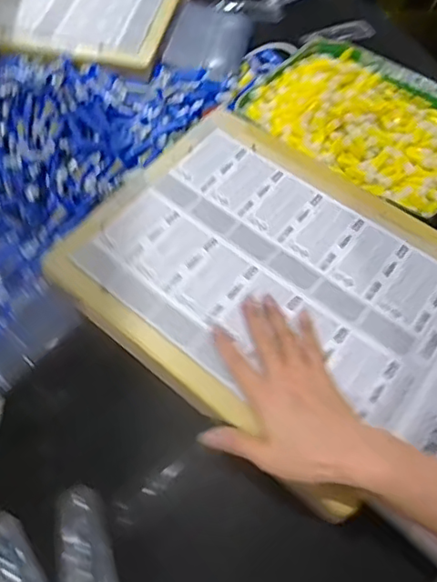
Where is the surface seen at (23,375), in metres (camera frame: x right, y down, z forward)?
(-0.179, 0.076, 0.515)

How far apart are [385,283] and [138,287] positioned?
23.7 cm

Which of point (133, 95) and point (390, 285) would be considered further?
point (133, 95)

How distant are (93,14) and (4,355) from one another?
513mm

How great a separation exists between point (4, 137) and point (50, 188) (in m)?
0.09

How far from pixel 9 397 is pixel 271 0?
73.4 cm

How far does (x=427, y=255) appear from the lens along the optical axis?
1.940ft

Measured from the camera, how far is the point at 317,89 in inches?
28.15

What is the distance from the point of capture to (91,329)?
0.55 meters

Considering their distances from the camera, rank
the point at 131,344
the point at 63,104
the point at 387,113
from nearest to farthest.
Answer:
the point at 131,344, the point at 63,104, the point at 387,113

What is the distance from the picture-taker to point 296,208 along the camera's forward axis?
604 mm

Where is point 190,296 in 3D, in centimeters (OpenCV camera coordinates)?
(-2.7, 0.4, 54.1)

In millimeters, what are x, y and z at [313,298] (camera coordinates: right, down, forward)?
(88, 5, 550)

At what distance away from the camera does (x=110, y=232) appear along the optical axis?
22.02 inches

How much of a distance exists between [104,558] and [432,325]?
0.34 meters

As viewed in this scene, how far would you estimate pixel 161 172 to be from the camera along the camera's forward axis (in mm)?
611

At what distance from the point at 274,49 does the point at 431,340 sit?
48.3 cm

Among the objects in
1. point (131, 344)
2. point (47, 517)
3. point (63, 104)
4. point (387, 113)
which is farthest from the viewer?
point (387, 113)

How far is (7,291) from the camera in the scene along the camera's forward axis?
0.53 metres

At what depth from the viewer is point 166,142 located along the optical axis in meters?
0.65

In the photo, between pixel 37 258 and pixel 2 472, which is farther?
pixel 37 258

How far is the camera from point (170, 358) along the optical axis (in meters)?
0.51
